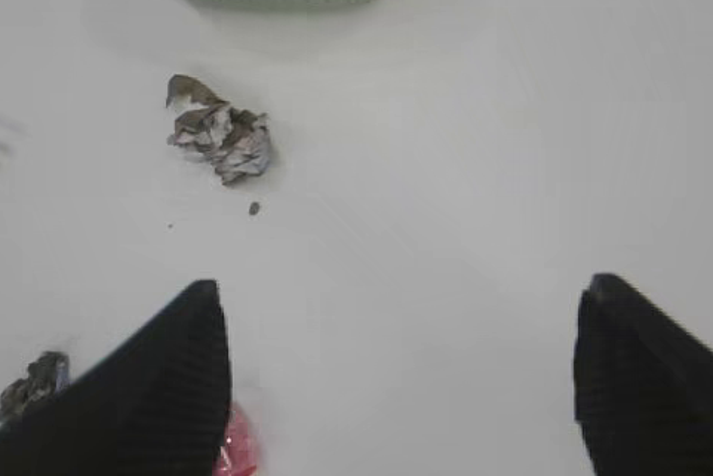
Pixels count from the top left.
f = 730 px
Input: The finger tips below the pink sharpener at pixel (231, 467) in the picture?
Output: No
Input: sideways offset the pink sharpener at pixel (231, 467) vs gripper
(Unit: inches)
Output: 2.8 inches to the left
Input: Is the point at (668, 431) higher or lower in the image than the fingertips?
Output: Lower
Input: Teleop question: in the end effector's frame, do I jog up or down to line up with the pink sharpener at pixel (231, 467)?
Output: Down
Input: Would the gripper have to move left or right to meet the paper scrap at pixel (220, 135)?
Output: Left
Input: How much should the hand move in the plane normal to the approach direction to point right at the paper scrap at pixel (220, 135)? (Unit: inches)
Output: 3.4 inches to the left, then 2.9 inches down
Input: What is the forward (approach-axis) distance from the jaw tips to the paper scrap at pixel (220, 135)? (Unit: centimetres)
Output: Approximately 24.0 centimetres
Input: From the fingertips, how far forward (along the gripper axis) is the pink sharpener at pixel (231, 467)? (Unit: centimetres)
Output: Approximately 13.6 centimetres
